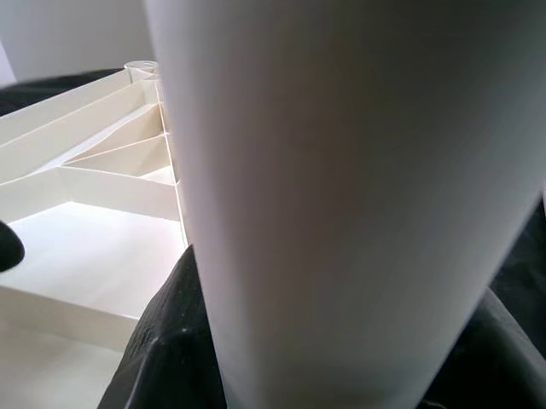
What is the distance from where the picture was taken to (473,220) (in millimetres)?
50

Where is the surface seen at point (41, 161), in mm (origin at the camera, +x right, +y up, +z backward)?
(-196, 32, -287)

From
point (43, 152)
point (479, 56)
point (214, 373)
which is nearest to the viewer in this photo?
point (479, 56)

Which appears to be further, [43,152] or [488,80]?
[43,152]

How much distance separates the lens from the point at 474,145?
0.043 metres

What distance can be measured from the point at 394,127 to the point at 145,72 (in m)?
0.476

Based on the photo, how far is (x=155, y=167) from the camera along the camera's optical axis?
299mm

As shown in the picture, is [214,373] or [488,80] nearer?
[488,80]

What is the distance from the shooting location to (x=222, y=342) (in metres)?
0.061

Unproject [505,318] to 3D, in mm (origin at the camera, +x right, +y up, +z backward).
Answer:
(41, -21, -61)

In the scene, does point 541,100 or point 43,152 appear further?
point 43,152

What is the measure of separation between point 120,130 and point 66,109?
0.078 metres

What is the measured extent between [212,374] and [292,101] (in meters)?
0.050

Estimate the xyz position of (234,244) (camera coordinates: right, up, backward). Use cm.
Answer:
(-0.6, -0.7, -5.4)

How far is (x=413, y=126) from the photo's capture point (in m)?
0.041

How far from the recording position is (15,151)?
267 millimetres

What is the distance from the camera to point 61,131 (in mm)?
315

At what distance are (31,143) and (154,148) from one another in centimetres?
9.8

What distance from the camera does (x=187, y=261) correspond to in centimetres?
7.0

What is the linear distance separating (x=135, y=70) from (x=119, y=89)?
5.5 cm

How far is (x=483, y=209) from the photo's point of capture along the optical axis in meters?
0.050

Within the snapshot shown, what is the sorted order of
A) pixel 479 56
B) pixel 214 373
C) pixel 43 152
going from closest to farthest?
pixel 479 56 < pixel 214 373 < pixel 43 152
